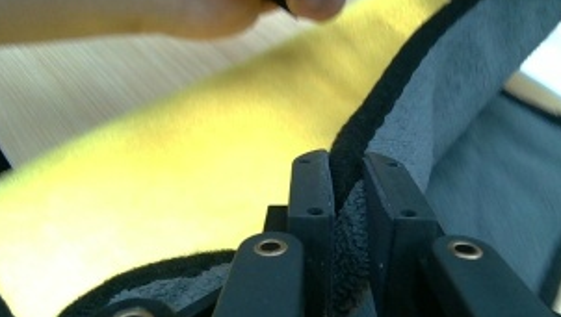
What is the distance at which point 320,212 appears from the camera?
0.08 m

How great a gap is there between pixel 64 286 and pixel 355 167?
4.39 inches

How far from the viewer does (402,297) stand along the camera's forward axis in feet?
0.26

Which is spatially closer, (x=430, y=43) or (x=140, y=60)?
(x=430, y=43)

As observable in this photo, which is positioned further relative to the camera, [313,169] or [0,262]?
[0,262]

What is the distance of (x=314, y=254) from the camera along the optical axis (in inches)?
3.16

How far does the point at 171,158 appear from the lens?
0.614 feet

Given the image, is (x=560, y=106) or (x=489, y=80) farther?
(x=560, y=106)

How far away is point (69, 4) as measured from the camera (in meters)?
0.13

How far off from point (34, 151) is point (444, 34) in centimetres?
19.6

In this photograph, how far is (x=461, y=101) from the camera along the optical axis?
174 mm

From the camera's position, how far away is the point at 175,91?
0.794 feet

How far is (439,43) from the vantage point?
0.537 ft

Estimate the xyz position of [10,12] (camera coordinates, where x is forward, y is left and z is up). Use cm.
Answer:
(12.0, 7.6, 4.1)

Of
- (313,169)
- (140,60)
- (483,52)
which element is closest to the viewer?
(313,169)

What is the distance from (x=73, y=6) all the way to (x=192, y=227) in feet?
0.29

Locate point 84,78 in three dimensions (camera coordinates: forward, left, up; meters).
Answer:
(0.240, 0.111, 0.045)

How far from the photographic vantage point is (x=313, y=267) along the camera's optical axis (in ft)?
0.26

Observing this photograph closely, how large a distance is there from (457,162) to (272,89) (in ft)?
0.35

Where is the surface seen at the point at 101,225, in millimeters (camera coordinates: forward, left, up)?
(163, 70, -26)

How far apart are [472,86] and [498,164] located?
0.06 metres

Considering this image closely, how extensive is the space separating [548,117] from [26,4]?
27.5 cm

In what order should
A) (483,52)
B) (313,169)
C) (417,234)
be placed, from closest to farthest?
(417,234), (313,169), (483,52)
